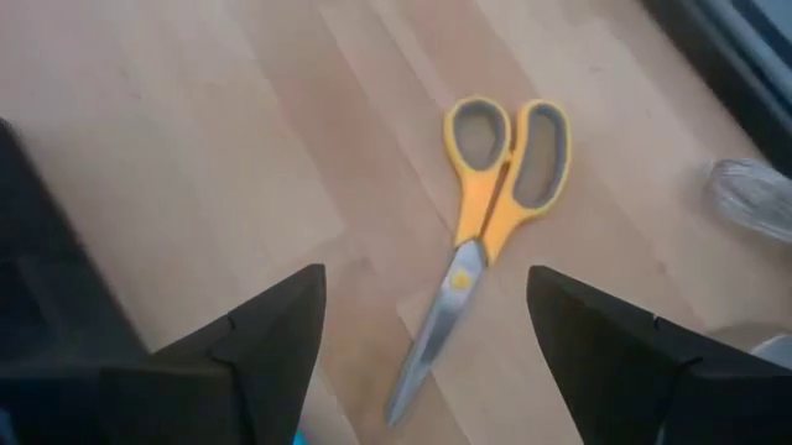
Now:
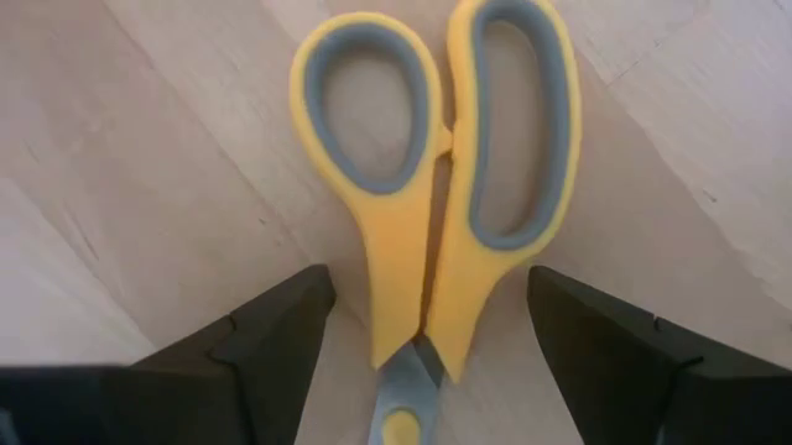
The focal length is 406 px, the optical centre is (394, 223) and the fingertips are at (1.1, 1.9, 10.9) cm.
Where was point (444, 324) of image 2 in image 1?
[491, 235]
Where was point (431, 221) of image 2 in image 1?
[494, 190]
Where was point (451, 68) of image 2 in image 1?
[516, 127]
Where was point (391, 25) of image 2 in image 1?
[493, 103]
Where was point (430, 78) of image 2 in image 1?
[506, 126]
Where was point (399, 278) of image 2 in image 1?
[471, 205]
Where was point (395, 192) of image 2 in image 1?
[482, 170]
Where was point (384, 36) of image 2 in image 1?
[489, 106]
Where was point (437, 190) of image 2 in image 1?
[499, 179]
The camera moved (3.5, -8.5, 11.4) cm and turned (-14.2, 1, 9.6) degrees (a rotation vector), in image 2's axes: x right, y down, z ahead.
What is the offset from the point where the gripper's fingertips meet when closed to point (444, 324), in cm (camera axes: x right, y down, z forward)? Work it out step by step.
In image 1: (491, 235)
Lens distortion: small
Without the rotation = (491, 235) rotated by (14.2, -1, -9.6) degrees = (478, 117)
Disparity in y = 117 - 324 = -207 px
Pixels from centre = 117 - 223 = -106 px
Depth = (focal length * move down - pixels from centre * move ahead) / disparity = (406 * (-8.5) - (-106) * 11.4) / (-207) = (-3451 - (-1208.4)) / (-207) = -2242.6 / (-207) = 10.8 cm
Right of the camera = (x - centre x) * depth / focal length = (444 - 394) * 10.8 / 406 = 1.3 cm
Down from the camera = (y - centre y) * depth / focal length = (324 - 223) * 10.8 / 406 = 2.7 cm
Offset = (right, down, depth) - fingertips = (1.3, 2.7, 10.8) - (1.1, 1.9, 10.9) = (0.2, 0.8, -0.1) cm
Between the fingers? yes
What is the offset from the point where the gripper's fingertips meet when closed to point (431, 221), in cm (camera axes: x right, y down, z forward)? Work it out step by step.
In image 1: (494, 190)
Lens distortion: small
Without the rotation = (494, 190) rotated by (14.2, -1, -9.6) degrees = (476, 68)
Disparity in y = 68 - 221 = -153 px
Pixels from centre = 68 - 223 = -155 px
Depth = (focal length * move down - pixels from centre * move ahead) / disparity = (406 * (-8.5) - (-155) * 11.4) / (-153) = (-3451 - (-1767)) / (-153) = -1684 / (-153) = 11.0 cm
Right of the camera = (x - centre x) * depth / focal length = (431 - 394) * 11.0 / 406 = 1.0 cm
Down from the camera = (y - centre y) * depth / focal length = (221 - 223) * 11.0 / 406 = -0.1 cm
Offset = (right, down, depth) - fingertips = (1.0, -0.1, 11.0) - (1.1, 1.9, 10.9) = (-0.1, -2.0, 0.1) cm
Between the fingers? maybe
